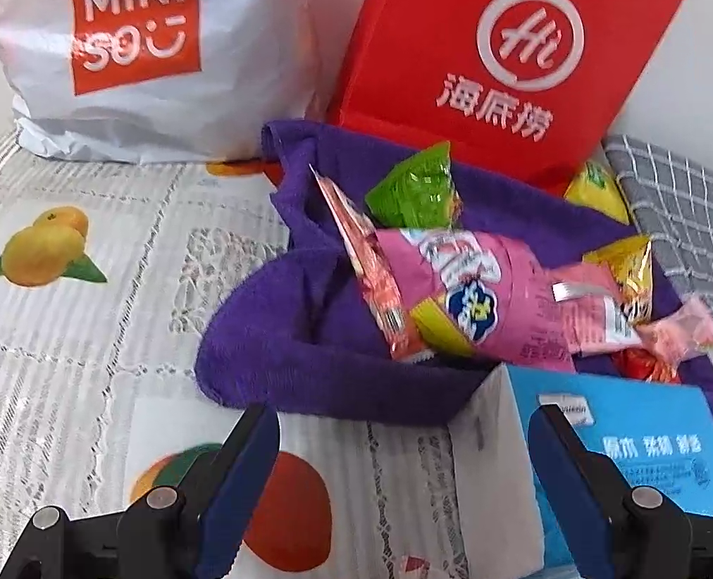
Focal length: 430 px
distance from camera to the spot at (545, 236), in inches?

14 in

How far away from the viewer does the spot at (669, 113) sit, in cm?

42 cm

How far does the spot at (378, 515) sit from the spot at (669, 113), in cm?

57 cm

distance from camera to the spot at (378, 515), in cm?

17 cm

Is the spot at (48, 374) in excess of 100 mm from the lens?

yes

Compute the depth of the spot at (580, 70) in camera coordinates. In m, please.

0.27 m

